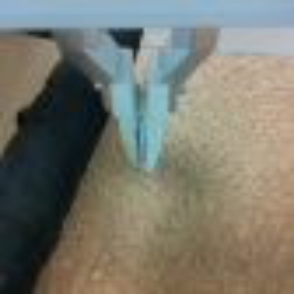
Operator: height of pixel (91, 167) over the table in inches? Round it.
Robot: 0 in
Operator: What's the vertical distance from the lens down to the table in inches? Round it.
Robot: 10 in
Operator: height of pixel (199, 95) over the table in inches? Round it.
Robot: 0 in
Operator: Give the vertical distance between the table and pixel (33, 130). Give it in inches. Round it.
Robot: 2 in
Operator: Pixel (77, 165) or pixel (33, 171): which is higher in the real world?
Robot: Pixel (33, 171)
